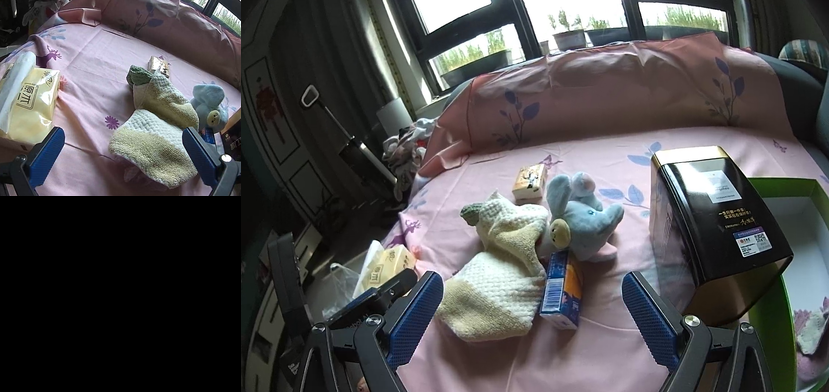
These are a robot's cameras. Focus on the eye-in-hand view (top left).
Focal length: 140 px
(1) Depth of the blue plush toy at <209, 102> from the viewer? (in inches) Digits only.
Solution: 9.0
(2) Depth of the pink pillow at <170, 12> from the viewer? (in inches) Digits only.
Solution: 18.2
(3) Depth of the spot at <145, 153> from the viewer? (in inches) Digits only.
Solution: 6.1
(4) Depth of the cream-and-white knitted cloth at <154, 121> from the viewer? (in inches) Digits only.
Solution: 8.0
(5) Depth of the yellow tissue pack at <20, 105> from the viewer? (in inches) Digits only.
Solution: 5.3
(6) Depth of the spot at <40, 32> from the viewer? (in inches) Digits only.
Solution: 14.7
